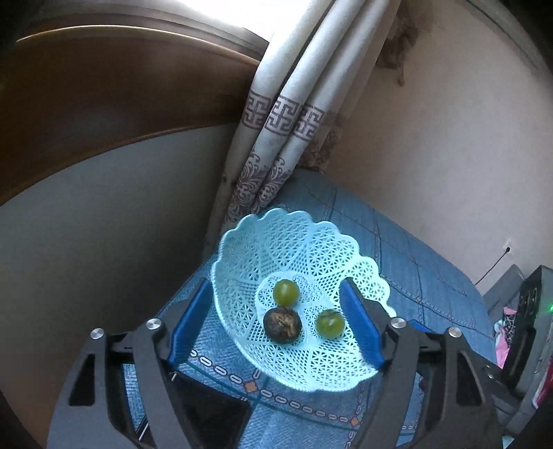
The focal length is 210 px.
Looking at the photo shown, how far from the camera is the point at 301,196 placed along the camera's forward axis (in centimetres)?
41.5

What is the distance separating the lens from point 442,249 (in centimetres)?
108.1

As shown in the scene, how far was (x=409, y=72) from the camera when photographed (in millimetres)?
733

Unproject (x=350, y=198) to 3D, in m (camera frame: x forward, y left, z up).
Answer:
(0.556, -0.208, 0.078)

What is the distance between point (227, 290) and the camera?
7.48 inches

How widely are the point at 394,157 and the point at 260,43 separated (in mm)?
961

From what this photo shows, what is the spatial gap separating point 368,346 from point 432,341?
0.102 ft

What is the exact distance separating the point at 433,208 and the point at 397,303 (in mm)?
1047

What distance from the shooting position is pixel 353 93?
1.963ft

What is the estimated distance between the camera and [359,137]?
1027mm

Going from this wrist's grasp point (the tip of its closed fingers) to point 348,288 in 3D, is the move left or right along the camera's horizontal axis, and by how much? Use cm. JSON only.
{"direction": "right", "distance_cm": 4.0}

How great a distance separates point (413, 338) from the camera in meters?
0.063

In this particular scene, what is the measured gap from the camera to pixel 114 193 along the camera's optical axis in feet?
0.576

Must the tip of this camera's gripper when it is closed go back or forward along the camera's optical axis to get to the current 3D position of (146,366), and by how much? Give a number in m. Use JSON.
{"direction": "back", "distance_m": 0.083}

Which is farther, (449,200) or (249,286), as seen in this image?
(449,200)

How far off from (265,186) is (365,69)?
0.621 meters

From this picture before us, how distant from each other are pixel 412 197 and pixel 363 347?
1255 millimetres

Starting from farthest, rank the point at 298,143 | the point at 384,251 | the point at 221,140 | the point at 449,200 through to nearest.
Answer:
the point at 449,200 → the point at 384,251 → the point at 221,140 → the point at 298,143

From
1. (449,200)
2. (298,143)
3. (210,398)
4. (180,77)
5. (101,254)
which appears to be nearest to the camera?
(210,398)

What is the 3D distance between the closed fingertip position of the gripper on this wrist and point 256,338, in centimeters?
8.9

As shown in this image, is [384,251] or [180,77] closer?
[180,77]

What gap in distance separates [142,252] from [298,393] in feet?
0.893

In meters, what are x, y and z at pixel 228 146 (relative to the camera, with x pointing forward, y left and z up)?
(0.336, 0.077, 0.136)

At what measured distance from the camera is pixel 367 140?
3.339 feet

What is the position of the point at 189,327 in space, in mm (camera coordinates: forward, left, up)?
(77, 36, -42)

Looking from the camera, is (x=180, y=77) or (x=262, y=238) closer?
(x=180, y=77)

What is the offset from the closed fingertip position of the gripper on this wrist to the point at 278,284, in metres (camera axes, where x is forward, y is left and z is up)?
(0.097, -0.005, -0.028)
